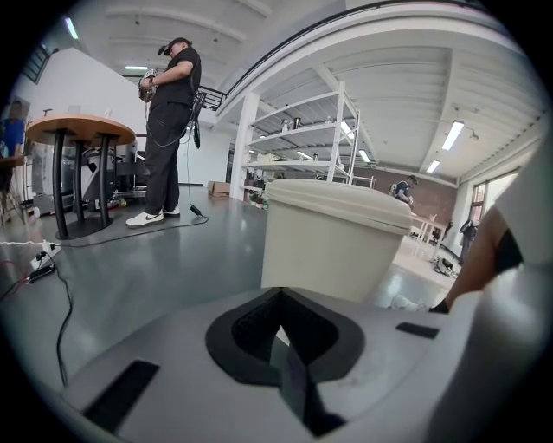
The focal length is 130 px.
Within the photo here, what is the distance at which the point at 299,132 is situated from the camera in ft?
4.718

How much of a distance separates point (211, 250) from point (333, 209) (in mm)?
715

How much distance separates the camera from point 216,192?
8.663 ft

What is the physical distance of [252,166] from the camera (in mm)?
2270

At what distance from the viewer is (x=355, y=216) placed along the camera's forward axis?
0.499 feet

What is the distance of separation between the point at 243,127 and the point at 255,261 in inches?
108.96

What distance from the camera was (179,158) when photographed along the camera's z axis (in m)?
4.161

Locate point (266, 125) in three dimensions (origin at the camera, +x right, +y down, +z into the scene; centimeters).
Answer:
(-19.0, -186.6, 220.6)

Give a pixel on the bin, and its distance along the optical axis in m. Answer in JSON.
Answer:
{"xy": [333, 238], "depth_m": 0.178}

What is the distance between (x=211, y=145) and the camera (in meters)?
4.761

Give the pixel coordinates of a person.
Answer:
(168, 130)

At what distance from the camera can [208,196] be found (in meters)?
2.514

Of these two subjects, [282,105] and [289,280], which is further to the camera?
[282,105]

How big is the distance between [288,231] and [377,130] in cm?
465.1

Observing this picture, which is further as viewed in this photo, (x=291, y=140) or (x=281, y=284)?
(x=291, y=140)

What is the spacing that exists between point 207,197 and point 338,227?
272.8 centimetres

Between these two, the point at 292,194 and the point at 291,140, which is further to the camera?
the point at 291,140

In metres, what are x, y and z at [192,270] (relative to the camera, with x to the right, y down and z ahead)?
(-0.373, 0.219, 0.505)

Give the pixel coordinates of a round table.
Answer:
(82, 133)

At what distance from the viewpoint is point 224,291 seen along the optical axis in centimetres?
44.3
